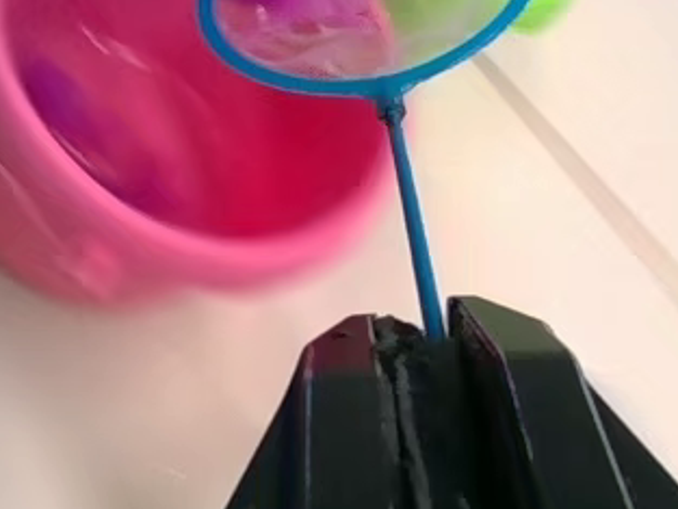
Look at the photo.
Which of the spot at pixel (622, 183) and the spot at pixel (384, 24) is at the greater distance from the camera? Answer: The spot at pixel (622, 183).
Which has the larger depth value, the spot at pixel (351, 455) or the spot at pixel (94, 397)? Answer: The spot at pixel (94, 397).
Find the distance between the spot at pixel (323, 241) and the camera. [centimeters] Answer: About 21.1cm.
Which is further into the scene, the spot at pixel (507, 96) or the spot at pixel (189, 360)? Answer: The spot at pixel (507, 96).
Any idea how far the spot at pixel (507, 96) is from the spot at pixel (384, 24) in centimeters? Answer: About 19.2cm.
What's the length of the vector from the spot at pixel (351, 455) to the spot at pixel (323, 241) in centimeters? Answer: About 14.8cm.
